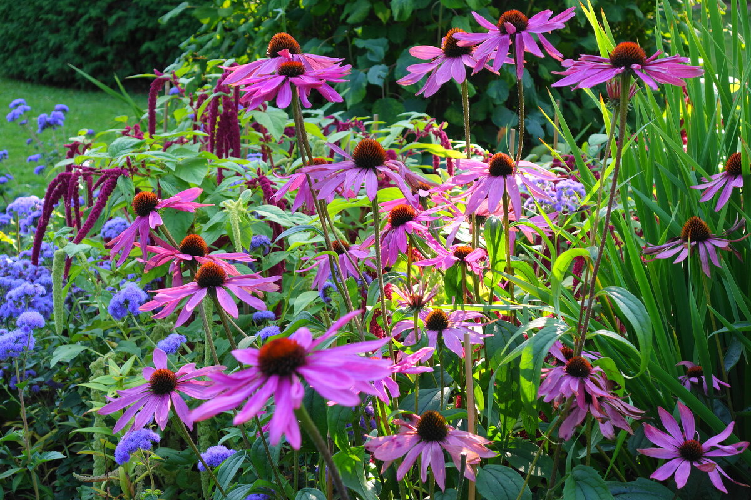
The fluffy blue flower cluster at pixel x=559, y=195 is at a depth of 126.3 cm.
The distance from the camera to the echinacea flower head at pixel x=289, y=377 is 60.3 cm.
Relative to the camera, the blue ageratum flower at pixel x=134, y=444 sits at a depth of 91.2 cm.
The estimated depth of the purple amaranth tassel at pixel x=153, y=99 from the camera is 135.9 cm.
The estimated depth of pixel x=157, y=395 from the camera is 80.1 cm.
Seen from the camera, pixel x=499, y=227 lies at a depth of 86.8 cm.
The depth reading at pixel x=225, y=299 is 80.6 cm.
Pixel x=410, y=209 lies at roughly 88.8 cm from the camera.
